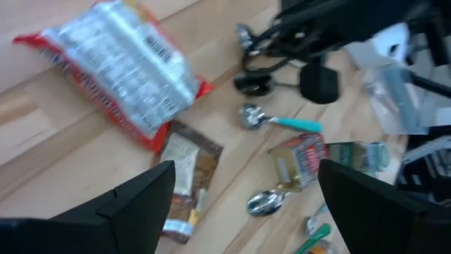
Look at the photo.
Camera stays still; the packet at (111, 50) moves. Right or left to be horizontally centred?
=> right
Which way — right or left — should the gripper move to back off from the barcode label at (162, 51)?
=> right
